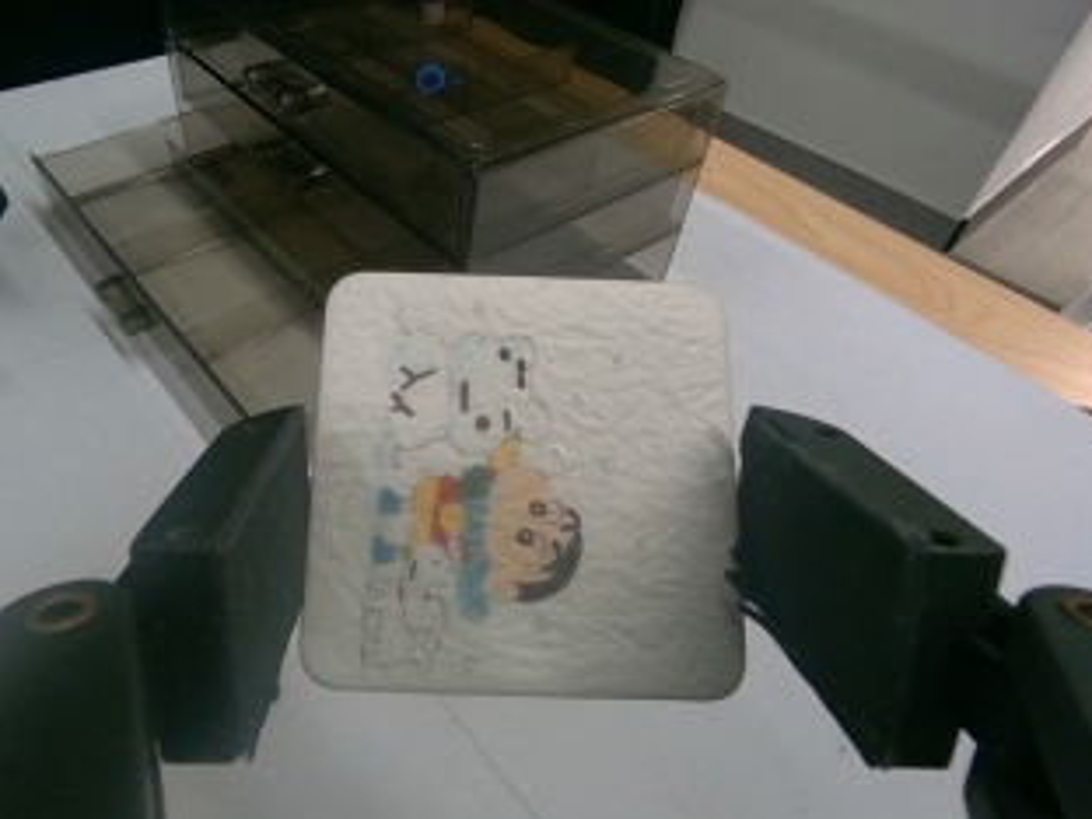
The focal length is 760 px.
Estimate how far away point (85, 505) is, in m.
0.266
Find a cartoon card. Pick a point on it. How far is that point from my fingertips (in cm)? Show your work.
Where the fingertips would meet: pixel (517, 463), depth: about 11.2 cm
Cartoon card: pixel (523, 530), depth: about 9.4 cm
Ahead = object depth - fingertip depth = 9.4 - 11.2 = -1.8 cm
Right of the fingertips: about -0.1 cm
Down from the fingertips: about 0.7 cm
Total distance = sqrt(ahead^2 + right^2 + down^2) = sqrt((-1.8)^2 + (-0.1)^2 + 0.7^2) = 1.9 cm
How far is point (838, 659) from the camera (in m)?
0.077
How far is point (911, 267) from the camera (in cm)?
42.0
